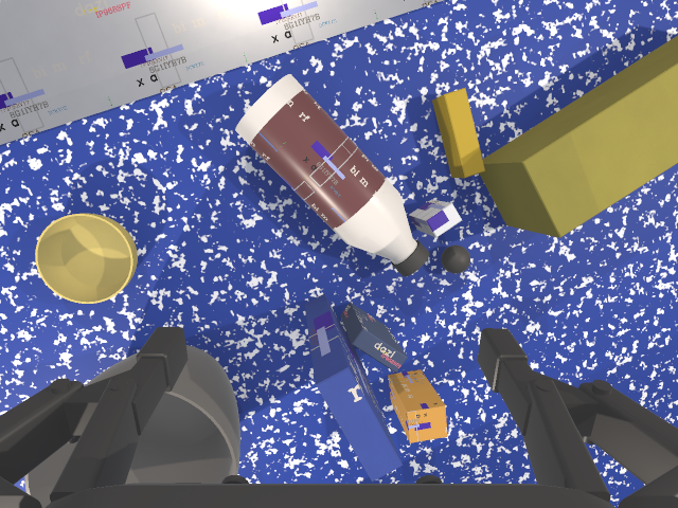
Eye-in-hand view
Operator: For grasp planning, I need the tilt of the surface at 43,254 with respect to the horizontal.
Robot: about 85°
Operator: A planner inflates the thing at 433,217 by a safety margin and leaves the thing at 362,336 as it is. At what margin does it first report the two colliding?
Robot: about 8.9 centimetres
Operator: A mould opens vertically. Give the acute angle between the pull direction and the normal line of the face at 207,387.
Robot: about 86°
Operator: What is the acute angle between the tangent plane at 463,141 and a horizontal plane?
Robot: about 1°
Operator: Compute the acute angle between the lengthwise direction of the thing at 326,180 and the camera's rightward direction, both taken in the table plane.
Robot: about 46°
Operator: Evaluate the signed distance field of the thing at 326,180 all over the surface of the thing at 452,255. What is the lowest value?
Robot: about 2.2 centimetres
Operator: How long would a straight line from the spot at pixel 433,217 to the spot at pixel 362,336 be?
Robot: about 10.7 centimetres
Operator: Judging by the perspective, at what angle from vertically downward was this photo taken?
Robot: about 12°
